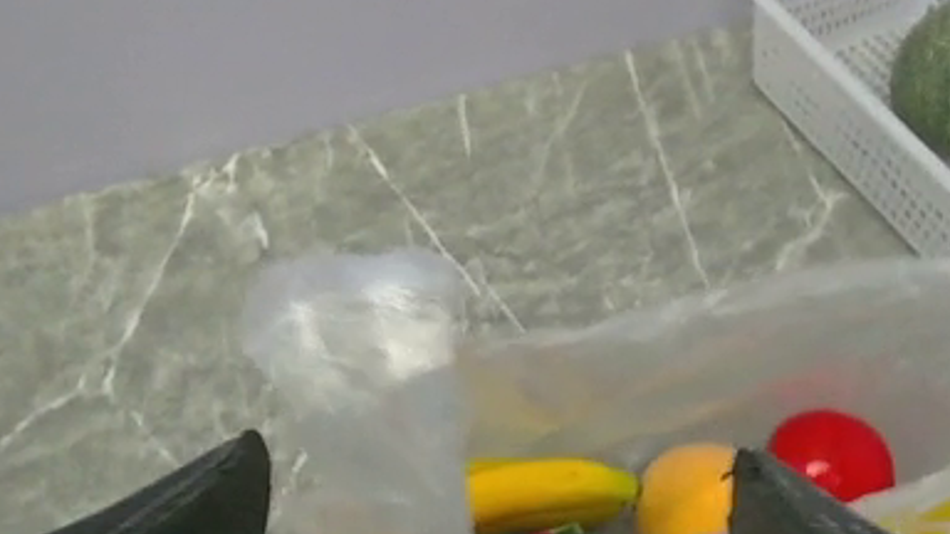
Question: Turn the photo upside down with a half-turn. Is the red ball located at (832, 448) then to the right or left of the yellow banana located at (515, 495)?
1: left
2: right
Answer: 1: left

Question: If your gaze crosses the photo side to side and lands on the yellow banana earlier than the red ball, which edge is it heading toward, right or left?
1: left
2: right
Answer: 2: right

